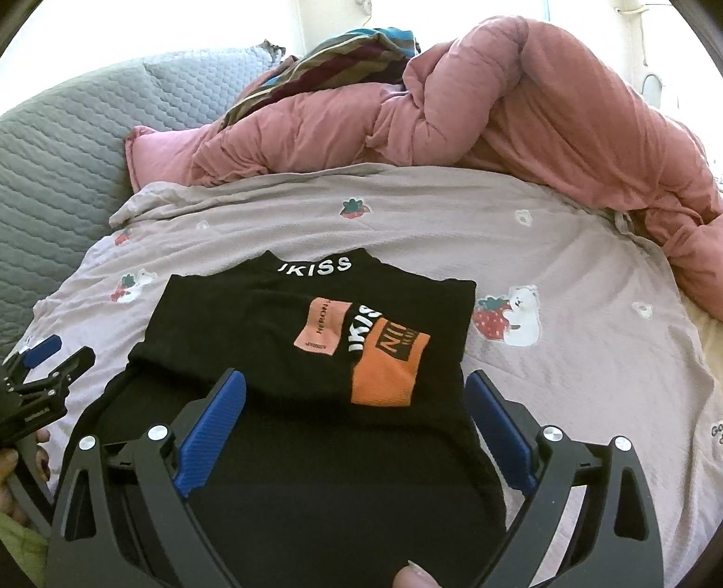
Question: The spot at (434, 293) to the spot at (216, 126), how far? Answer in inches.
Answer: 28.6

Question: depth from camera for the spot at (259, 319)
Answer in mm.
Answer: 286

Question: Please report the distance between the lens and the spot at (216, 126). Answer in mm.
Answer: 612

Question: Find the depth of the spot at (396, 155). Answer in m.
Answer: 0.490

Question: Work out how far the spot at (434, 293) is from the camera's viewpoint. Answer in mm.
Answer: 298

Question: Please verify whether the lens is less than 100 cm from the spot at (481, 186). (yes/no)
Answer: yes

